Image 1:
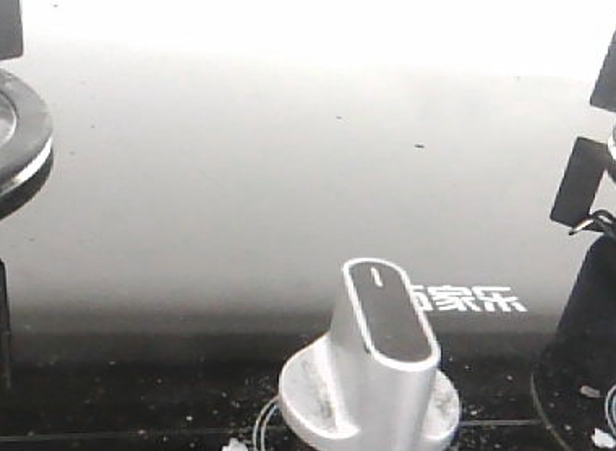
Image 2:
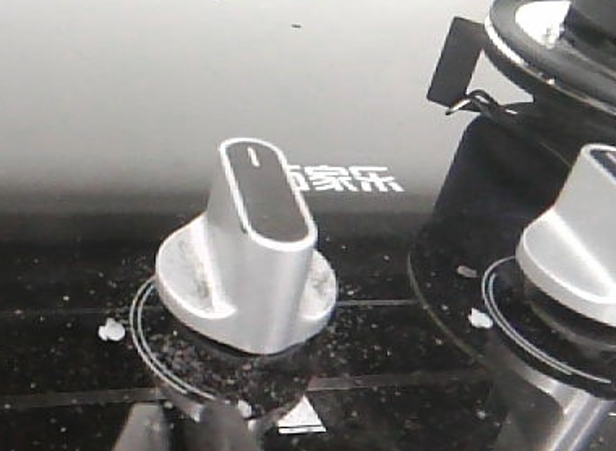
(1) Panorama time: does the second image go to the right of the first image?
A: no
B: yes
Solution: B
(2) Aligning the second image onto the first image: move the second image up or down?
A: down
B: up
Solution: A
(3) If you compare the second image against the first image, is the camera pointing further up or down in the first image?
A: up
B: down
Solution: A
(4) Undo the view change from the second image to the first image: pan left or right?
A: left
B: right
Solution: B
